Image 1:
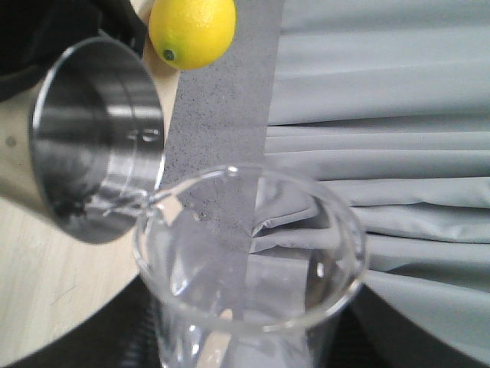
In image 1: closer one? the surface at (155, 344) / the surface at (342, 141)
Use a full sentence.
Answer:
Looking at the surface at (155, 344) and the surface at (342, 141), what sits nearer the lens is the surface at (155, 344).
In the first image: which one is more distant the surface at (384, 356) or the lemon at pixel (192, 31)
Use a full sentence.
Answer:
Of the surface at (384, 356) and the lemon at pixel (192, 31), the camera is farther from the lemon at pixel (192, 31).
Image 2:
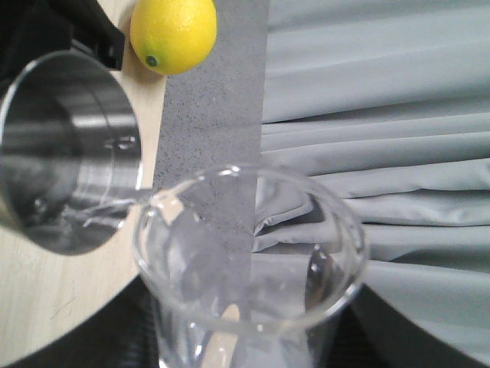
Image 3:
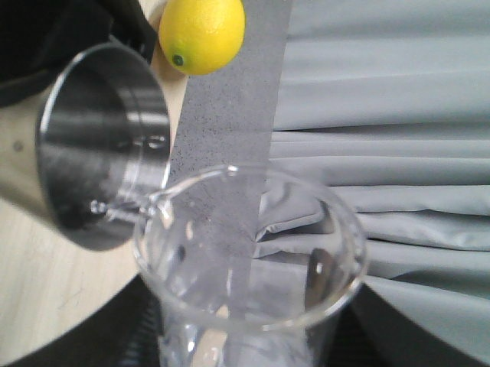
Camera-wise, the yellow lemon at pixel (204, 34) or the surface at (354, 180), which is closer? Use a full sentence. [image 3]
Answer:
Checking the yellow lemon at pixel (204, 34) against the surface at (354, 180), the one with less depth is the yellow lemon at pixel (204, 34).
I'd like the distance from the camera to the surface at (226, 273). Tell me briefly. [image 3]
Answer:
The depth at the surface at (226, 273) is 0.107 m.
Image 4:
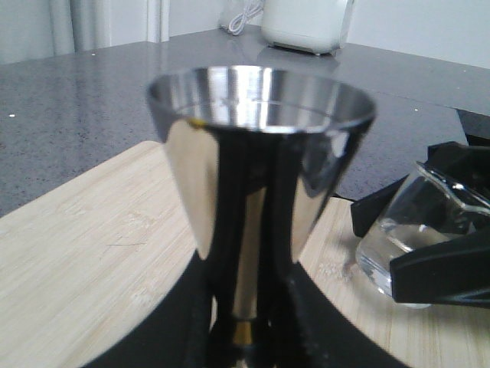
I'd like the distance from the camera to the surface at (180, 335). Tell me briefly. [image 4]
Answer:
The depth of the surface at (180, 335) is 0.063 m.
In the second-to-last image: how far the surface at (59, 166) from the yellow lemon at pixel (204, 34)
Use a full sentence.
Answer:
The distance of the surface at (59, 166) from the yellow lemon at pixel (204, 34) is about 0.186 m.
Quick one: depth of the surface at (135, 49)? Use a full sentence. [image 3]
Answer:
In camera coordinates, the surface at (135, 49) has a depth of 0.171 m.
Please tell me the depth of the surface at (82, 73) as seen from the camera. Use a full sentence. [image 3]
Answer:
The surface at (82, 73) lies at roughly 0.120 m from the camera.
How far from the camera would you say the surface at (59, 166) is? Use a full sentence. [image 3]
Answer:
From the lens, the surface at (59, 166) is about 0.114 m away.
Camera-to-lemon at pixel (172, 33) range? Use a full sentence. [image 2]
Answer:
The camera is separated from the lemon at pixel (172, 33) by 0.266 m.
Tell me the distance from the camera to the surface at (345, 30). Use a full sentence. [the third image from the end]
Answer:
The image puts the surface at (345, 30) at a depth of 0.702 m.
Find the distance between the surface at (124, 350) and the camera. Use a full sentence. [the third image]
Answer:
Looking through the camera, the surface at (124, 350) is about 0.068 m away.
